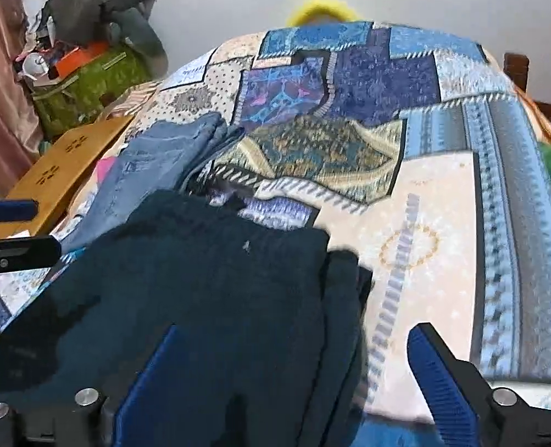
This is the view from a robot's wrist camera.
the spot at pixel (529, 44) depth	41.2 inches
direct distance the spot at pixel (383, 107)–the spot at pixel (341, 238)	12.1 inches
the spot at pixel (66, 440) or the spot at pixel (240, 125) farther away	the spot at pixel (240, 125)
est. distance the spot at pixel (93, 54) to the spot at pixel (66, 440)	70.4 inches
